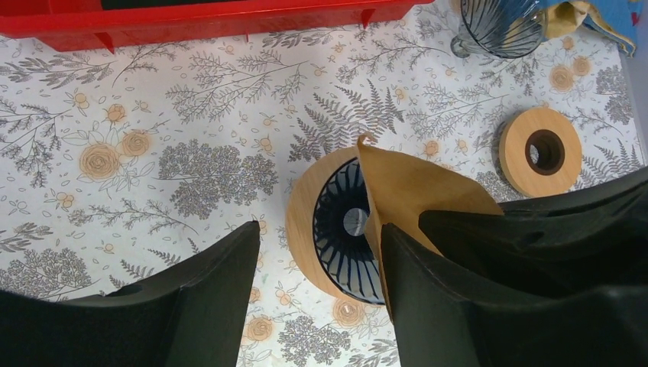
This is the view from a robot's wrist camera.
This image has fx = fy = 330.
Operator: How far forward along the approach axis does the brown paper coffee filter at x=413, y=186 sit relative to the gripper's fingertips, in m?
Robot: around 0.009 m
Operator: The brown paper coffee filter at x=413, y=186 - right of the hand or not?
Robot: yes
